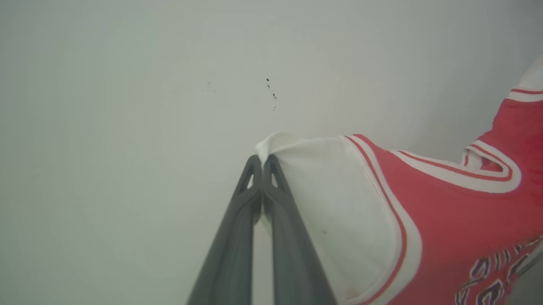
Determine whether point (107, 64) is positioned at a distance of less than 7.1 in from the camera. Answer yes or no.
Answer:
No.
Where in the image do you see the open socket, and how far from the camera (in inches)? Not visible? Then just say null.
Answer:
null
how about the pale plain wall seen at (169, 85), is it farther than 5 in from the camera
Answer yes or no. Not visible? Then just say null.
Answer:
Yes.
